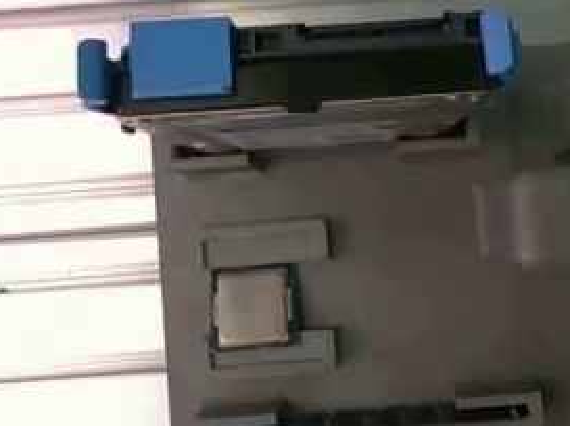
Q: How wide is the blue strip near (x=182, y=59), so I know how far to open the claw?
a. 15 millimeters b. 27 millimeters
A: b. 27 millimeters
